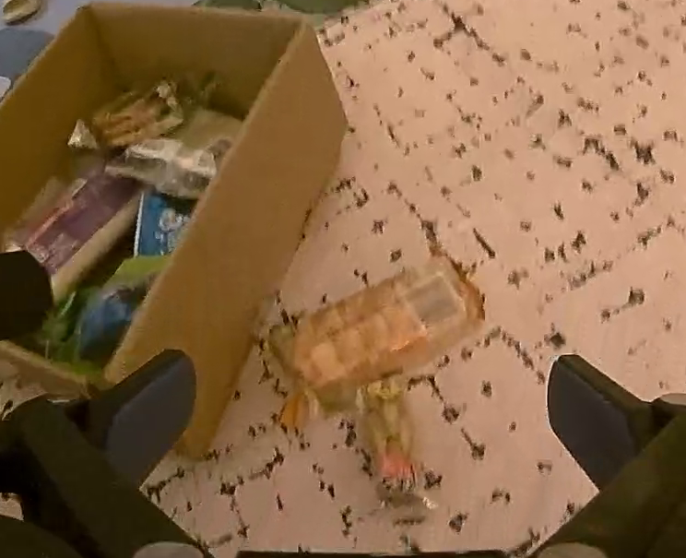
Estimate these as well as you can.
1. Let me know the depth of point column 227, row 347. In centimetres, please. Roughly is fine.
30
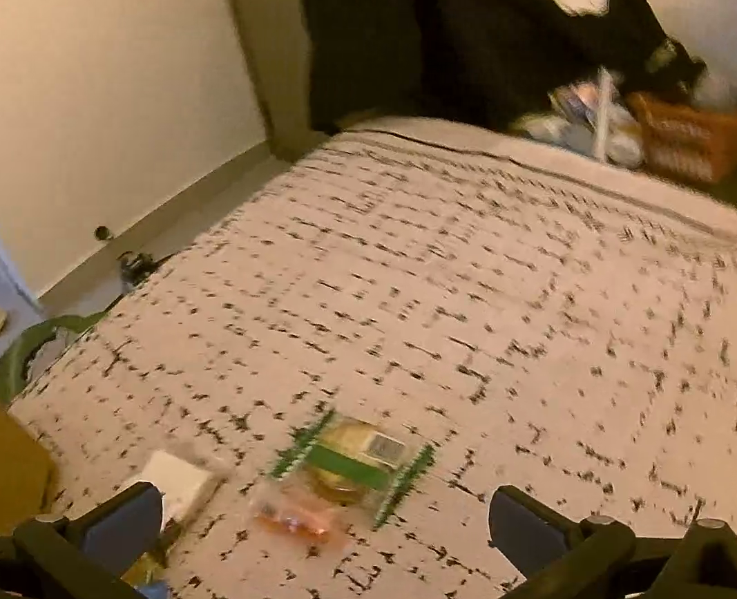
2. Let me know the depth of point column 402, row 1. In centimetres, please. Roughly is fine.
52
